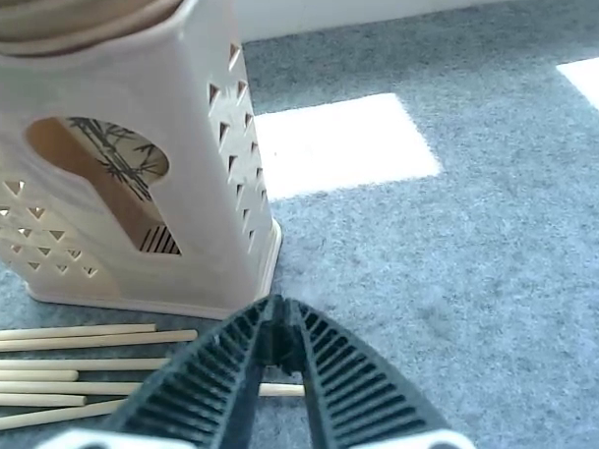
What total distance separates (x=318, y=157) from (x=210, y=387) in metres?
0.243

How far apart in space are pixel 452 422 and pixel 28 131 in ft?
0.670

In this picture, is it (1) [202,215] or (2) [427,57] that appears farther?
(2) [427,57]

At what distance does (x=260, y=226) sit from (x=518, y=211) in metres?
0.161

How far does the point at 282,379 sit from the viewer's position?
0.218 m

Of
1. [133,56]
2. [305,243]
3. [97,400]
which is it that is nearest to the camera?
[133,56]

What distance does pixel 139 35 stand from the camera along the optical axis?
0.377 ft

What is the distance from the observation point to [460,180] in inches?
11.45

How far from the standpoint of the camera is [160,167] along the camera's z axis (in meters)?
0.157

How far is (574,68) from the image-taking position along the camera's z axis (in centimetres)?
35.8

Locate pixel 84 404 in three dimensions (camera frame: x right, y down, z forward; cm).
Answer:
(-10.2, 8.6, 21.5)

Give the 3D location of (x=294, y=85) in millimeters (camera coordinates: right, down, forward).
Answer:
(-4, -117, 372)

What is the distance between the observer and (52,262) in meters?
0.224

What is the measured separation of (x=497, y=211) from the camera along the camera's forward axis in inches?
10.69

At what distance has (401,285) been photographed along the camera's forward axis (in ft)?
0.802

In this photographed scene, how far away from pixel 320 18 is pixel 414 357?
0.333 metres

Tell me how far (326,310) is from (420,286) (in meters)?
0.054

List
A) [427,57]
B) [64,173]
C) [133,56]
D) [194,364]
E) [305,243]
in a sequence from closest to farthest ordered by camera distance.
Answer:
1. [194,364]
2. [133,56]
3. [64,173]
4. [305,243]
5. [427,57]

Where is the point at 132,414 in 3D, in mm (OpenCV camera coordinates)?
(-29, 33, 78)

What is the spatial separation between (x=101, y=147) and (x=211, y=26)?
0.056 meters

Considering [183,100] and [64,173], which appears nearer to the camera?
[183,100]

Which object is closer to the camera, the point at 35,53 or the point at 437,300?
the point at 35,53

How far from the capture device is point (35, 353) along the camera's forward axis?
23.8 centimetres
